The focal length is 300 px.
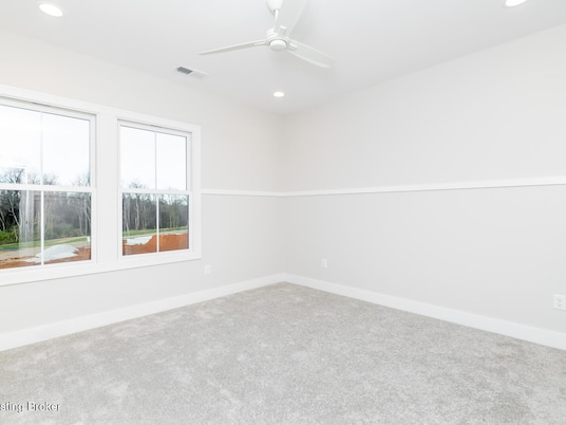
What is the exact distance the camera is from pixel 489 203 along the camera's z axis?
278cm

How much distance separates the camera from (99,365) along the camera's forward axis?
223cm

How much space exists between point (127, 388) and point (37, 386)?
593 millimetres

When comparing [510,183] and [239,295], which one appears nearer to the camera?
[510,183]

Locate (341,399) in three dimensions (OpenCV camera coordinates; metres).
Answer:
(0.35, 1.11, 1.81)

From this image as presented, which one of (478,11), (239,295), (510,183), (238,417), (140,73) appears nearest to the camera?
(238,417)

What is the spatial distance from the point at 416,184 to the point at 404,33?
1480 mm

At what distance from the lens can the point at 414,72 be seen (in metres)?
3.25

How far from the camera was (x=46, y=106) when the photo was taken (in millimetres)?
2793

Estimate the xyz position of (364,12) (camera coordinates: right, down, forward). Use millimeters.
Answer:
(612, -1492, 2251)

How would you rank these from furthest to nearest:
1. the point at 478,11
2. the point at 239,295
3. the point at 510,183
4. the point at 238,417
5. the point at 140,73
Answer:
the point at 239,295 > the point at 140,73 > the point at 510,183 > the point at 478,11 > the point at 238,417

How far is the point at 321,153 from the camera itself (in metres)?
4.24

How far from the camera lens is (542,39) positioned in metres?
2.48

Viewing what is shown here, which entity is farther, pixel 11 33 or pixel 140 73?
pixel 140 73

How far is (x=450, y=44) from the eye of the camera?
270 centimetres

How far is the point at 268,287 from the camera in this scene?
437 cm

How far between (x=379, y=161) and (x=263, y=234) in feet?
6.34

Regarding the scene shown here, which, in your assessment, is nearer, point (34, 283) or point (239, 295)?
point (34, 283)

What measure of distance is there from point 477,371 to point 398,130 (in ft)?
8.00

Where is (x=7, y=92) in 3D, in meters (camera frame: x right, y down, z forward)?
(-2.26, -0.99, 2.55)

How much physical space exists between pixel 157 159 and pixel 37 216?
126cm

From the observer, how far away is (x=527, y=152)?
8.44ft

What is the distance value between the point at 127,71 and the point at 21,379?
281cm
